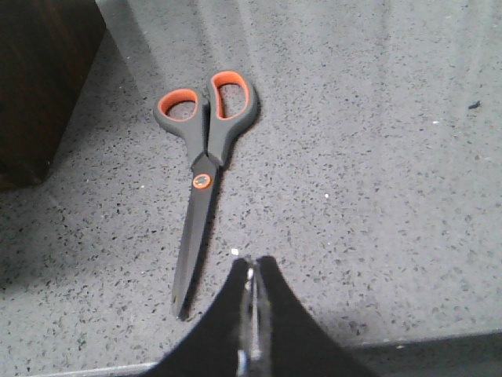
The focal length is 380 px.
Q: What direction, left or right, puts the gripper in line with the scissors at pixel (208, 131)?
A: left
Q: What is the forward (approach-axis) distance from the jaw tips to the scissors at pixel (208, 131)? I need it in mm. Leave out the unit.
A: 167
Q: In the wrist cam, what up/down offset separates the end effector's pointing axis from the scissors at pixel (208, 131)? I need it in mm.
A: up 8
